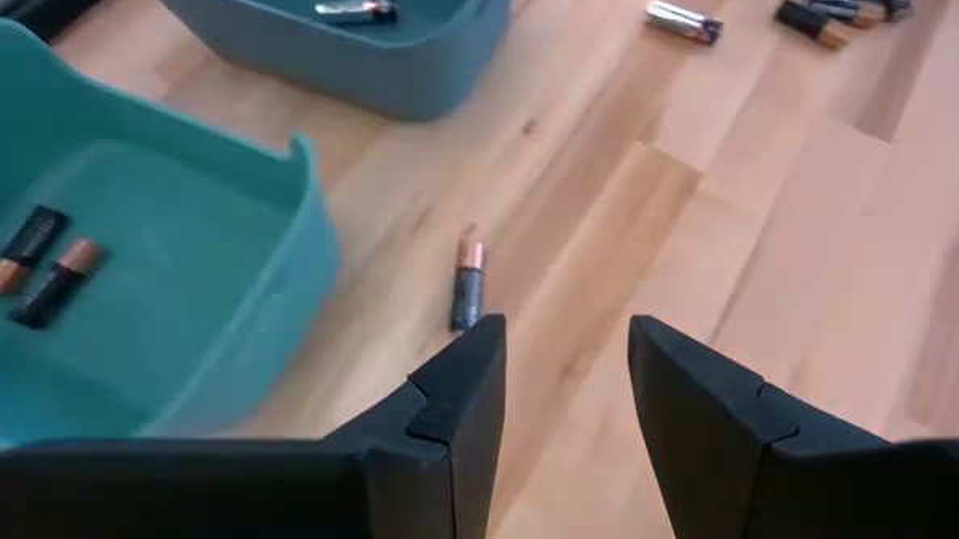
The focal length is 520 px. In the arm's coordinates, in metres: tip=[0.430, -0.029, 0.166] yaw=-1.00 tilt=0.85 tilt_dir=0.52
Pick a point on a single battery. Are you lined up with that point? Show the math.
Single battery: at (469, 278)
Spot straight below the gripper: (529, 452)
Offset right in the picture ≈ -0.030 m
Offset up in the picture ≈ 0.082 m
Picture right, in the arm's axes = (cos(yaw), sin(yaw)) = (cos(-1.00), sin(-1.00)) = (0.540, -0.841)
Picture up, in the arm's axes = (-sin(yaw), cos(yaw)) = (0.841, 0.540)
Move = offset right · picture right + offset up · picture up = -0.030 · (0.540, -0.841) + 0.082 · (0.841, 0.540) = (0.053, 0.070) m
Goal = tip + move = (0.430, -0.029) + (0.053, 0.070) = (0.483, 0.041) m
Distance to move = √(0.053² + 0.070²) = 0.088 m
Lined up (within 0.02 m)? 0.088 ≥ 0.02, so no
